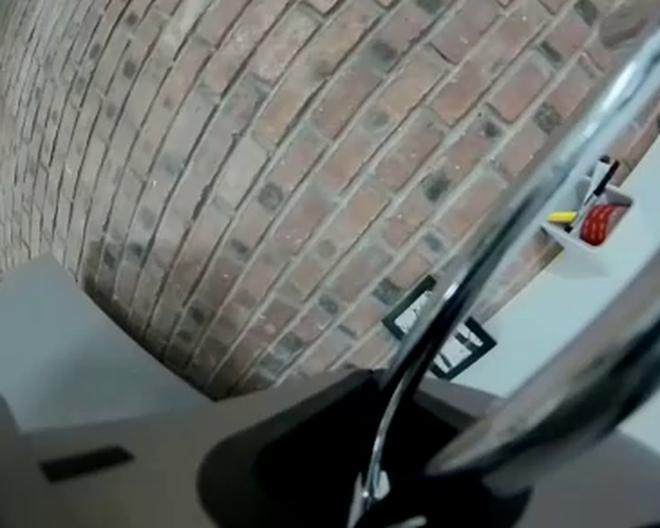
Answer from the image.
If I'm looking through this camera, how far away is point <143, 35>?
32.3 cm.
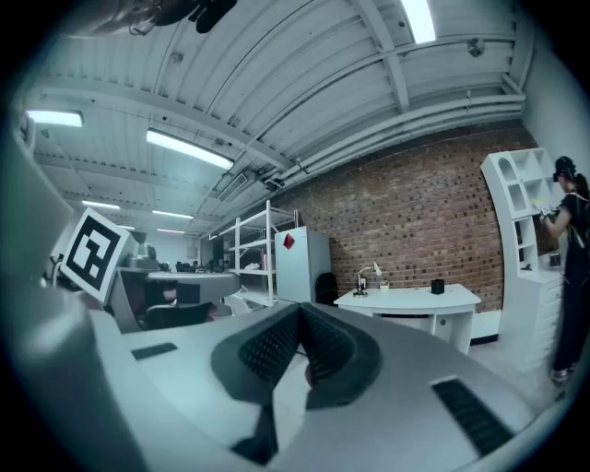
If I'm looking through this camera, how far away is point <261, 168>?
239.4 cm.
